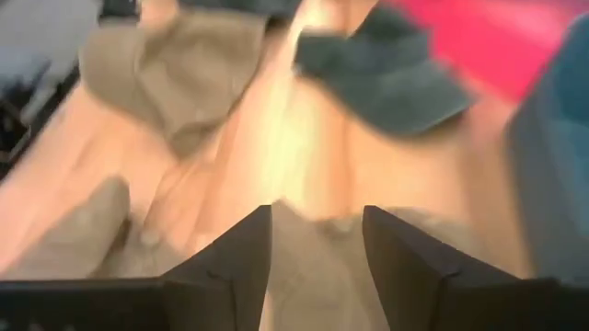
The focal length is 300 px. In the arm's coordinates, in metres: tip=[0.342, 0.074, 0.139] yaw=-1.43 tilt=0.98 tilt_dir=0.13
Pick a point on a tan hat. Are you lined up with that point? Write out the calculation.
Tan hat: pixel (313, 267)
Where the gripper would land if it went straight down: (301, 302)
Error right in the picture ~ 0.008 m
Error up in the picture ~ 0.024 m
Picture right, in the arm's axes = (cos(yaw), sin(yaw)) = (cos(-1.43), sin(-1.43)) = (0.140, -0.990)
Picture up, in the arm's axes = (-sin(yaw), cos(yaw)) = (0.990, 0.140)
Move = error right * picture right + error up * picture up = 0.008 * (0.140, -0.990) + 0.024 * (0.990, 0.140) = (0.025, -0.005) m
New position = tip + move = (0.342, 0.074) + (0.025, -0.005) = (0.367, 0.069) m
Distance to move = sqrt(0.025**2 + (-0.005)**2) = 0.025 m
Lined up (within 0.02 m)? 0.025 >= 0.02, so no
